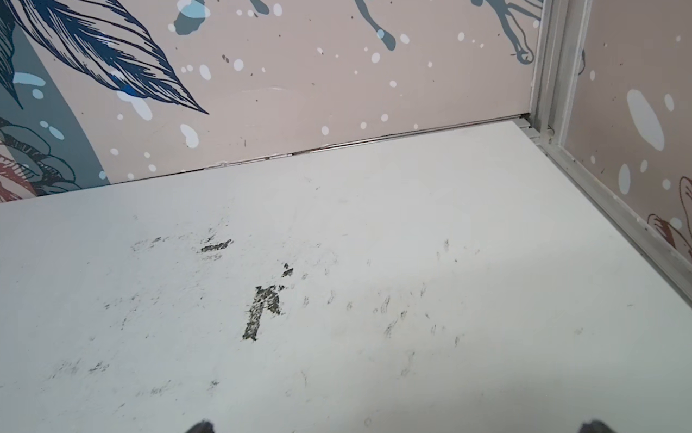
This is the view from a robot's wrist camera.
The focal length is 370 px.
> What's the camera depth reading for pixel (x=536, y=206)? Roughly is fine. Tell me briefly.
The depth of pixel (x=536, y=206) is 30 cm.
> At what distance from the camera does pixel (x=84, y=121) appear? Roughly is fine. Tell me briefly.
The z-distance from the camera to pixel (x=84, y=121) is 48 cm.
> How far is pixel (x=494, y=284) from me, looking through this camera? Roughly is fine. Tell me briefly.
Pixel (x=494, y=284) appears at a camera distance of 25 cm.
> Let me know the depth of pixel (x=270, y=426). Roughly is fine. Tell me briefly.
The distance from the camera to pixel (x=270, y=426) is 21 cm.
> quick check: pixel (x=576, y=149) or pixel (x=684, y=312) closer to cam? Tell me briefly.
Comparing pixel (x=576, y=149) and pixel (x=684, y=312), the smaller distance from the camera belongs to pixel (x=684, y=312).
